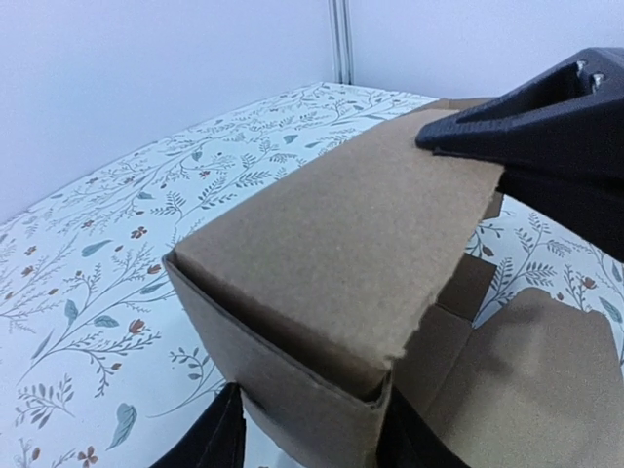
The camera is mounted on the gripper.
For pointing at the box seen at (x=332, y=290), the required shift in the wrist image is up.
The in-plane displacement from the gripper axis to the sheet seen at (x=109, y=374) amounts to 0.115 m left and 0.054 m down.
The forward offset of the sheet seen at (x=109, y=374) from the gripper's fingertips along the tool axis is 0.042 m.
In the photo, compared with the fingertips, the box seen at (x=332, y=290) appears higher.
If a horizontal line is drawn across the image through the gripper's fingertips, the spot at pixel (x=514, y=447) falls below it.
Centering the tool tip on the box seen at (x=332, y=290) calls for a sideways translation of 0.004 m right.
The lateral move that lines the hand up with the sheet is 0.115 m left.
